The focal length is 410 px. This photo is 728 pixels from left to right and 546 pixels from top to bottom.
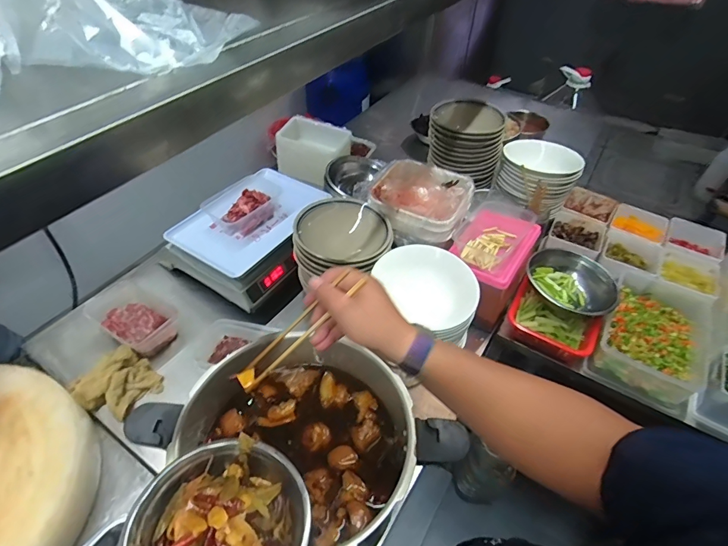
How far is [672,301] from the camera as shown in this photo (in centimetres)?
86.8

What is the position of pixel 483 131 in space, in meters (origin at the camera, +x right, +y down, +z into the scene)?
(0.300, -0.356, 1.030)

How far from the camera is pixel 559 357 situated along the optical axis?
822mm

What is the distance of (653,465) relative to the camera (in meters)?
0.34

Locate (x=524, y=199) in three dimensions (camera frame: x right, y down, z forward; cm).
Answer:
(40.4, -18.5, 103.3)

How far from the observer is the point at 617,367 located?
764mm

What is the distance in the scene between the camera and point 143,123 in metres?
1.50

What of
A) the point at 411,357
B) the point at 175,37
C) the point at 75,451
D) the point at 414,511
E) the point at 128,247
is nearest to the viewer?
the point at 175,37

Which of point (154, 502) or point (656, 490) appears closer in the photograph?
point (656, 490)

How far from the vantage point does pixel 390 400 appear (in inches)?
26.19

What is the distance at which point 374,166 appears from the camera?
111.8 centimetres

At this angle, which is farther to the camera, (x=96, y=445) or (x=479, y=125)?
(x=479, y=125)

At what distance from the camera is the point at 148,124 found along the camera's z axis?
4.963ft

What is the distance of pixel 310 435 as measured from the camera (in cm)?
62.9

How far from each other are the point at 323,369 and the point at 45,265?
159.8 centimetres

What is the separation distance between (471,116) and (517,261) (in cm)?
48.6

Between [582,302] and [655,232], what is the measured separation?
14.19 inches

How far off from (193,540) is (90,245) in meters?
2.03

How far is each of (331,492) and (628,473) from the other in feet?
1.24

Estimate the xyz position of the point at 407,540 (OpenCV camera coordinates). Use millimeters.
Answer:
(136, 845, 1297)

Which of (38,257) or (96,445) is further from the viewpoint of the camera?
(38,257)

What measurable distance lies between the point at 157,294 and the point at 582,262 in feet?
3.22

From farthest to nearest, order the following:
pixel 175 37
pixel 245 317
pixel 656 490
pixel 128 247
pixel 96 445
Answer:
pixel 128 247
pixel 245 317
pixel 96 445
pixel 656 490
pixel 175 37
